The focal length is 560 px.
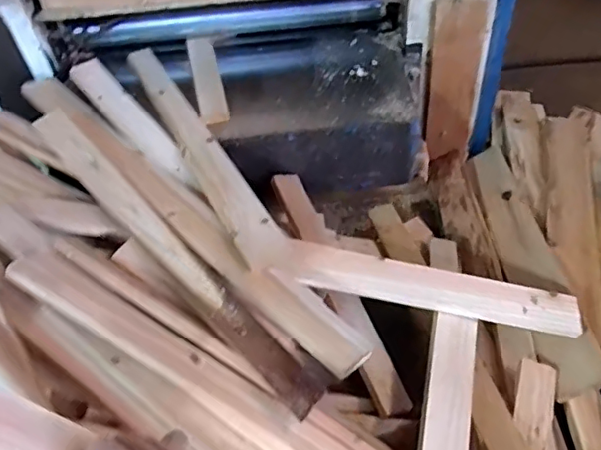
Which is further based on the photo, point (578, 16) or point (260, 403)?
point (578, 16)

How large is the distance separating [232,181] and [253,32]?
35.3cm

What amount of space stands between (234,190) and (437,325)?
28.9 centimetres

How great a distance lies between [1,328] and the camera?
22.08 inches

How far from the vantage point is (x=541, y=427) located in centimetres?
62.0

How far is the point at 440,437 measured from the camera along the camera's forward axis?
582 mm

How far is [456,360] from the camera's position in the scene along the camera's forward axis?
2.074 ft

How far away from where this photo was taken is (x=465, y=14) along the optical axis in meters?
0.80

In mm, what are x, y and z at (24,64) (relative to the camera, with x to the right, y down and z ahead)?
(-422, -245, 849)

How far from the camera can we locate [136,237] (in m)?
0.65

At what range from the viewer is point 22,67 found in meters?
0.85

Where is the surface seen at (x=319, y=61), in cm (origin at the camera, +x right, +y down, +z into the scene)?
(3.0, -25.4, 86.3)

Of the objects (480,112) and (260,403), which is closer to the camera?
(260,403)

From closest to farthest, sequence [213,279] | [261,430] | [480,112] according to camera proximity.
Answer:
[261,430] < [213,279] < [480,112]

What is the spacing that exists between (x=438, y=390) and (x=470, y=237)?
0.33 meters

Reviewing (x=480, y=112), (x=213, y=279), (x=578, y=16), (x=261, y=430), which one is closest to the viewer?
(x=261, y=430)

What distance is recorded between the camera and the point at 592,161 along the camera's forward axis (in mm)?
948

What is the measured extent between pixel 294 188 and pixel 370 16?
0.32 m

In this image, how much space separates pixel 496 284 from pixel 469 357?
0.350ft

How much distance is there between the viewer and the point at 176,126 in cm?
75.5

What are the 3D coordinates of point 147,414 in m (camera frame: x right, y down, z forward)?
(-0.153, 0.190, 0.557)

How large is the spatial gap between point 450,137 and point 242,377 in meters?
0.58

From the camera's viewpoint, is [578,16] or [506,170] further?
[578,16]
